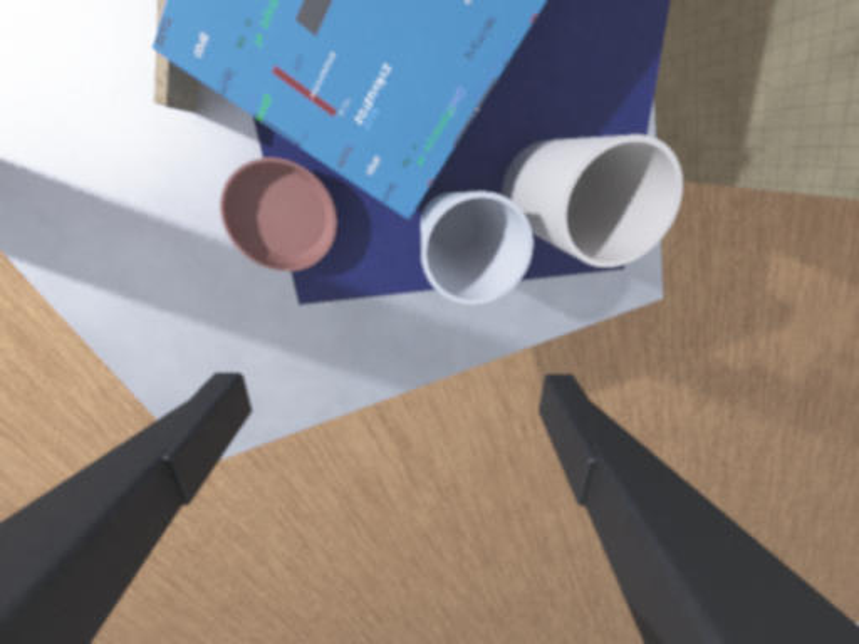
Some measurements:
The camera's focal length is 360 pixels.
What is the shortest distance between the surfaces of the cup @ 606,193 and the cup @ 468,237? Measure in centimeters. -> 1.5 cm
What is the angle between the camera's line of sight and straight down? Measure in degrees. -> 26°
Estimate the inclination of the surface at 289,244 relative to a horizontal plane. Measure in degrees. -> 0°
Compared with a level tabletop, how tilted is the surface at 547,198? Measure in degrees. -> 90°
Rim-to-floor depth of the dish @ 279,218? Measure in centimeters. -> 1.6 cm
